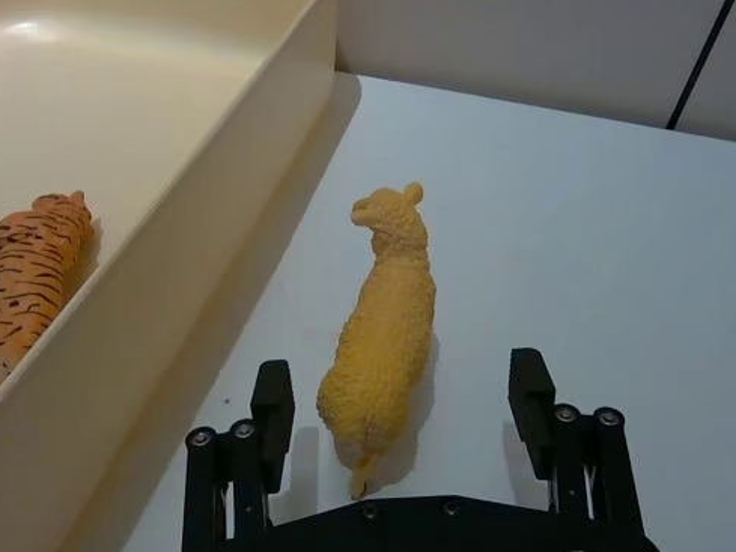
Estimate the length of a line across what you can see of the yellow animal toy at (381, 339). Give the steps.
Physical size ≈ 2.7 cm
Endpoints: (341, 332), (429, 349)
Apparent size = √((429 − 341)² + (349 − 332)²) = 90 px
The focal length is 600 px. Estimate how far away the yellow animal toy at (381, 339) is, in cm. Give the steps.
Distance from the camera = focal length × physical size / apparent size = 600 × 2.7 / 90 = 18.0 cm
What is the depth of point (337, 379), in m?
0.17
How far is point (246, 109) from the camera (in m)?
0.20
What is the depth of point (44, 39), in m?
0.36
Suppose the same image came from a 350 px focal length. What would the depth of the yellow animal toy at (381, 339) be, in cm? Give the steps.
Distance from the camera = focal length × physical size / apparent size = 350 × 2.7 / 90 = 10.5 cm
